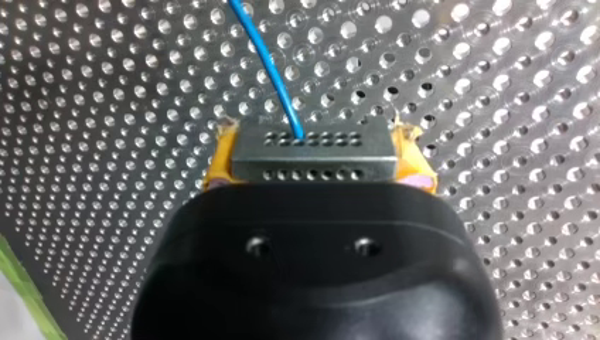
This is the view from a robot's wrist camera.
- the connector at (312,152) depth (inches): 4.8
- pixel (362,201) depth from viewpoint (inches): 3.4
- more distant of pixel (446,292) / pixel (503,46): pixel (503,46)
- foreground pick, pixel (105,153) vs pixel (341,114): pixel (341,114)
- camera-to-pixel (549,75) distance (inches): 8.9
